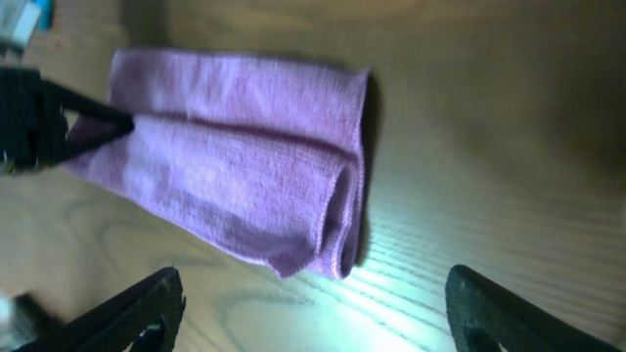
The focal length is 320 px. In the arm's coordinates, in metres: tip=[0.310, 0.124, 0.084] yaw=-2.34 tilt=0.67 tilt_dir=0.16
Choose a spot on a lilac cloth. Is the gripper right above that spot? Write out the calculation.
Lilac cloth: at (238, 160)
Spot straight below the gripper: (401, 232)
Offset right in the image ≈ -0.108 m
Offset up in the image ≈ 0.039 m
Image right, in the arm's axes = (cos(yaw), sin(yaw)) = (cos(-2.34), sin(-2.34)) = (-0.696, -0.718)
Image up, in the arm's axes = (-sin(yaw), cos(yaw)) = (0.718, -0.696)
Move = offset right * image right + offset up * image up = -0.108 * (-0.696, -0.718) + 0.039 * (0.718, -0.696) = (0.103, 0.050) m
Goal = tip + move = (0.310, 0.124) + (0.103, 0.050) = (0.413, 0.174) m
Length of the move = sqrt(0.103^2 + 0.050^2) = 0.114 m
Lined up (within 0.02 m)? 0.114 >= 0.02, so no
